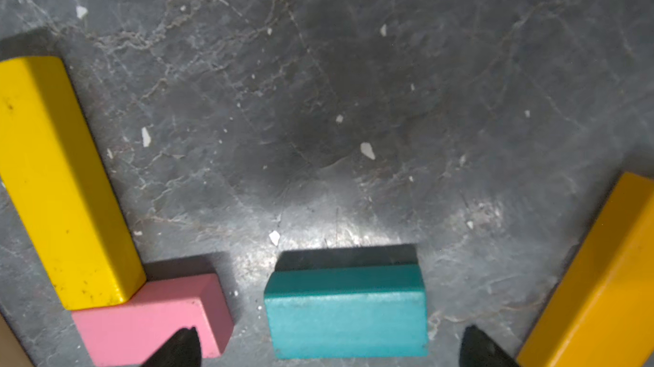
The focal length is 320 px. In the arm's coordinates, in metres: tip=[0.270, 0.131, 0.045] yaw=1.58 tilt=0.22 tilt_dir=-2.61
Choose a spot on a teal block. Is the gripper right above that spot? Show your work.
Teal block: pixel (349, 311)
Spot straight below the gripper: (346, 289)
Gap right in the picture ≈ 0.002 m
Gap up in the picture ≈ -0.008 m
Picture right, in the arm's axes = (cos(yaw), sin(yaw)) = (cos(1.58), sin(1.58)) = (-0.009, 1.000)
Picture up, in the arm's axes = (-sin(yaw), cos(yaw)) = (-1.000, -0.009)
Move = gap right * picture right + gap up * picture up = 0.002 * (-0.009, 1.000) + (-0.008) * (-1.000, -0.009) = (0.008, 0.002) m
Target = tip + move = (0.270, 0.131) + (0.008, 0.002) = (0.278, 0.133) m
Distance to move = sqrt(0.008^2 + 0.002^2) = 0.008 m
Lined up (within 0.02 m)? 0.008 < 0.02, so yes
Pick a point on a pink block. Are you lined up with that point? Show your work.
Pink block: pixel (124, 331)
Spot straight below the gripper: (346, 289)
Gap right in the picture ≈ -0.091 m
Gap up in the picture ≈ -0.025 m
Picture right, in the arm's axes = (cos(yaw), sin(yaw)) = (cos(1.58), sin(1.58)) = (-0.009, 1.000)
Picture up, in the arm's axes = (-sin(yaw), cos(yaw)) = (-1.000, -0.009)
Move = gap right * picture right + gap up * picture up = -0.091 * (-0.009, 1.000) + (-0.025) * (-1.000, -0.009) = (0.026, -0.091) m
Target = tip + move = (0.270, 0.131) + (0.026, -0.091) = (0.296, 0.040) m
Distance to move = sqrt(0.026^2 + (-0.091)^2) = 0.095 m
Lined up (within 0.02 m)? 0.095 >= 0.02, so no
